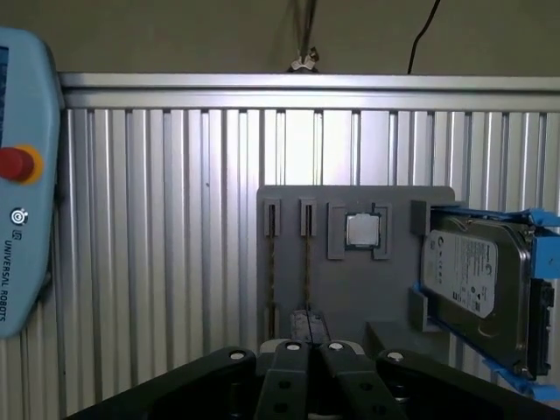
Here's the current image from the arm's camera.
**Tell me how far into the scene the teach pendant at pixel x=22, y=220 sits, measured from the camera. (Unit: cm) A rough figure will do. Digits only.**
32

**How far is it from the teach pendant at pixel x=22, y=220 over to the point at x=199, y=185? (Unit: cm) A rough figure will do. Digits only.**
17

**Depth of the point at x=334, y=281 from the viewer? (Unit: cm) A rough figure will do. Digits only.**
36

**please estimate depth for the point at x=16, y=298
(Unit: cm) A rough figure will do. Digits only.**
33

**How far into the scene is the point at x=245, y=122, counting from the camera? (Unit: cm) A rough figure will do. Digits only.**
36

**Give the 3D distance separating the point at x=334, y=281 and the point at x=424, y=24. (Unit: cm) A rough figure will do. Digits only.**
102

